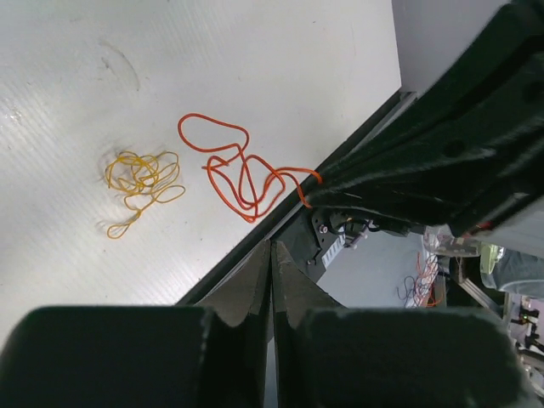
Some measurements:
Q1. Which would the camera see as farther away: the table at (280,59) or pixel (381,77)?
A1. Pixel (381,77).

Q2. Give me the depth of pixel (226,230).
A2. Around 39.5 centimeters.

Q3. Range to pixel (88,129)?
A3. Around 27.0 centimeters.

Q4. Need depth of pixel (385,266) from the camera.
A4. Around 72.9 centimeters.

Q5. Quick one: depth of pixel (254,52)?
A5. Around 37.7 centimeters.

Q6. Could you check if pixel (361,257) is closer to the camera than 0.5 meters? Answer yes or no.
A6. No.

